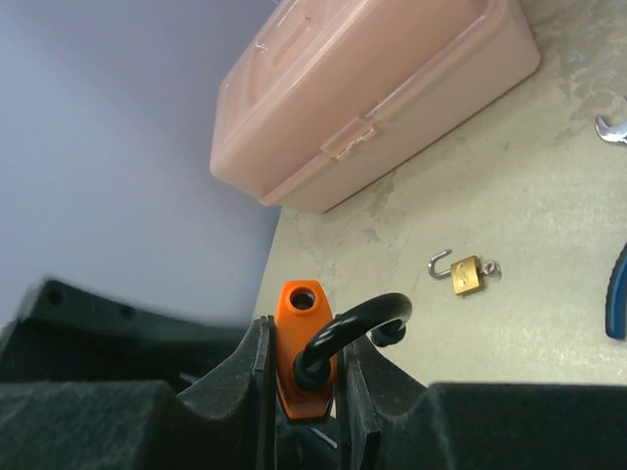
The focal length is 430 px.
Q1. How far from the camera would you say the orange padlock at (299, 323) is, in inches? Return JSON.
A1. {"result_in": 5.3}

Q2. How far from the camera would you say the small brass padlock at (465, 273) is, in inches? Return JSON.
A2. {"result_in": 18.1}

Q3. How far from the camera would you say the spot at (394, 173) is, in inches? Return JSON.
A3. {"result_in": 24.3}

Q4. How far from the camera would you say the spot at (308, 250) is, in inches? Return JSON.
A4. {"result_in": 29.1}

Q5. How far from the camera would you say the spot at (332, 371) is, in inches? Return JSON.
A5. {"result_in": 4.6}

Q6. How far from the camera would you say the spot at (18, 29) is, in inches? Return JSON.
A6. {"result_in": 25.2}

